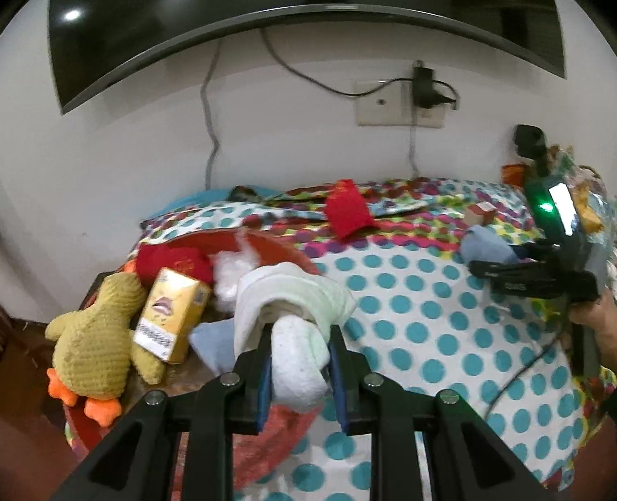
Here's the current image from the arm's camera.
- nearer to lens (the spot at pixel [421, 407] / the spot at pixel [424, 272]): spot at pixel [421, 407]
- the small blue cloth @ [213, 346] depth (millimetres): 190
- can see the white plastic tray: 0.
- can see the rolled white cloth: 1.
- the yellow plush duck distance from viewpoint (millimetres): 176
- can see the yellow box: 1.
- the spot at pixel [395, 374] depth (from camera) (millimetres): 185
